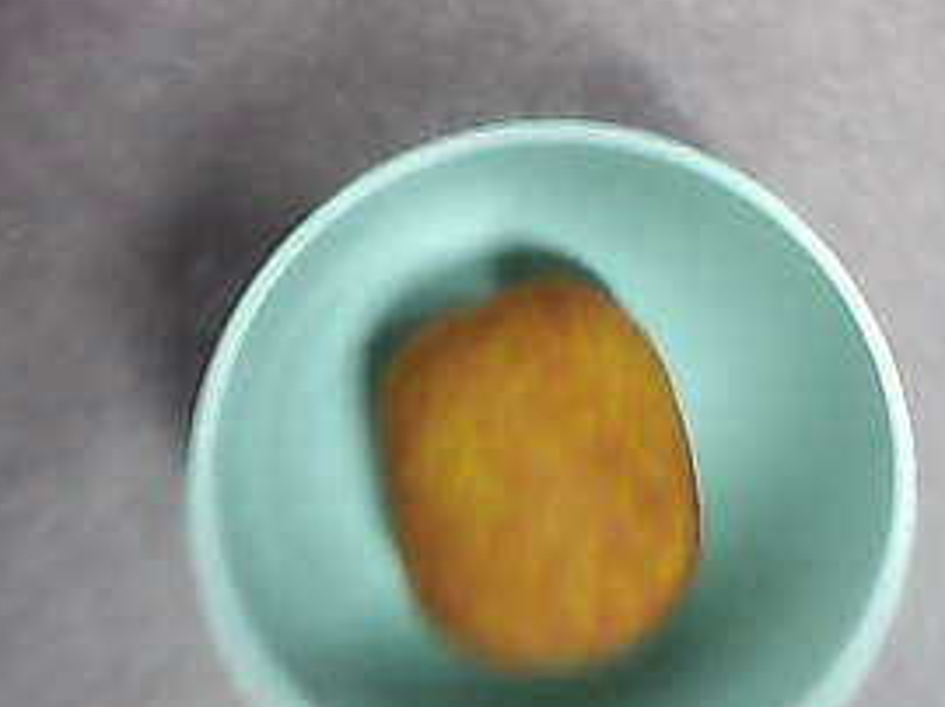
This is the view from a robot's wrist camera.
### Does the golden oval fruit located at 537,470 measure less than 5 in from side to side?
Yes.

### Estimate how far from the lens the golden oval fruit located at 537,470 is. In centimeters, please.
The golden oval fruit located at 537,470 sits about 27.3 cm away.

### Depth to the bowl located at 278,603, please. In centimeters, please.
It's 27.0 cm away.

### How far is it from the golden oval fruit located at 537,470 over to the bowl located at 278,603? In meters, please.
Close to 0.049 m.

